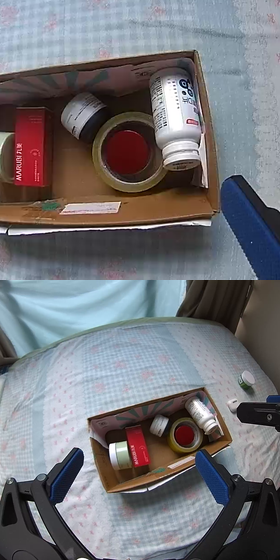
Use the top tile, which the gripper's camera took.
The maximum extent of the red carton at 34,148 is roughly 103 millimeters.
Between the red carton at 34,148 and the cardboard box at 100,216, the object deeper in the scene is the red carton.
The camera sees the bed at 100,279 at a depth of 324 millimeters.
